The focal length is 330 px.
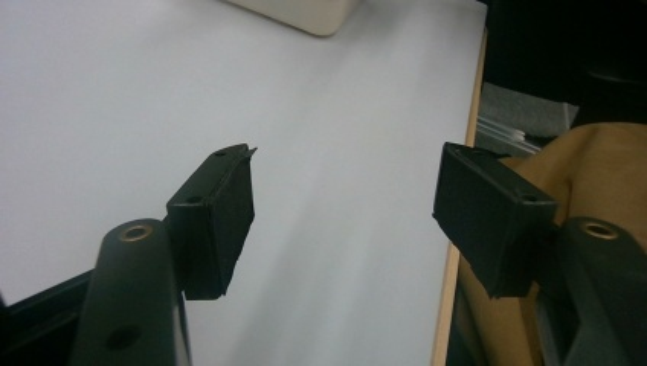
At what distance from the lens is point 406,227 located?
9.50 inches

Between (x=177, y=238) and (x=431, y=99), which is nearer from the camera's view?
(x=177, y=238)

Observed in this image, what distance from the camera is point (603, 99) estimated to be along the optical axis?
393 millimetres

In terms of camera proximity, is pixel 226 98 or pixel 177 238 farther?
pixel 226 98

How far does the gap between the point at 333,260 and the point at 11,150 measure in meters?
0.229

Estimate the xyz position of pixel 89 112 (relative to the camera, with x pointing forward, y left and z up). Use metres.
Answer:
(0.251, 0.179, 0.054)

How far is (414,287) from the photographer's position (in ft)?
0.709

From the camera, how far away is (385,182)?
0.262 meters

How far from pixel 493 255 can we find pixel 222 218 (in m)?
0.067

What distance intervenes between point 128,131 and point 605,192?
37.2cm

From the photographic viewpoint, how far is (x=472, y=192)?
0.088m

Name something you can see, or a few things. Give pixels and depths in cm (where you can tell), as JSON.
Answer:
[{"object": "sleeve", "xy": [588, 160], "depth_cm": 29.3}, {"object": "tray", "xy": [305, 14]}]

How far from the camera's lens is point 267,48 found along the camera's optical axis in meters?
0.333

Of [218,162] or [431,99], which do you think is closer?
[218,162]

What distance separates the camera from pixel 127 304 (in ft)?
0.179

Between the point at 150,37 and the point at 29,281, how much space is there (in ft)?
0.769

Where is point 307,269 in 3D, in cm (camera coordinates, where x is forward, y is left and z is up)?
(21.0, 1.0, -5.5)

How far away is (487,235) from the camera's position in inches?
3.27
